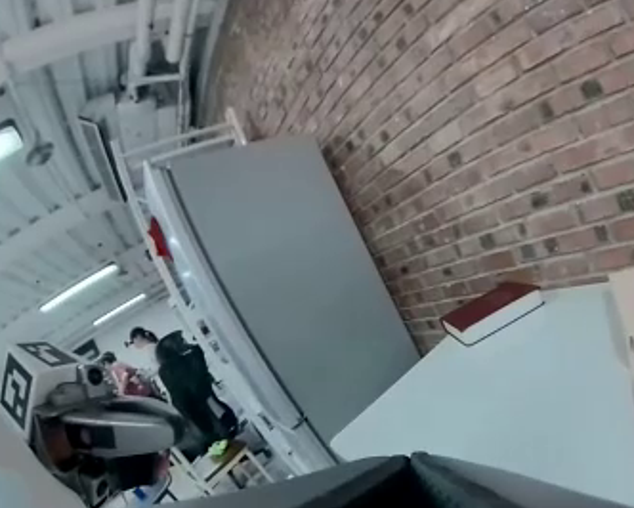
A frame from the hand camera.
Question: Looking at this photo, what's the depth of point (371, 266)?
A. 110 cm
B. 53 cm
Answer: A

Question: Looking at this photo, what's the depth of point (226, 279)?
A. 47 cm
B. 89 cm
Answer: B

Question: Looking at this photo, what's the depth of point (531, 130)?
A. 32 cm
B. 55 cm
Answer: B

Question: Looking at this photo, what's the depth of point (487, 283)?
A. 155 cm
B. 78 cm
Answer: B

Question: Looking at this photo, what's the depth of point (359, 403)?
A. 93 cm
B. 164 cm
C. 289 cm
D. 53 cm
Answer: A

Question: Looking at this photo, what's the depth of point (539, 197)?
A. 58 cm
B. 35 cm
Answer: A

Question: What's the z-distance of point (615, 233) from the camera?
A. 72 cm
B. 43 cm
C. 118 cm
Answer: B

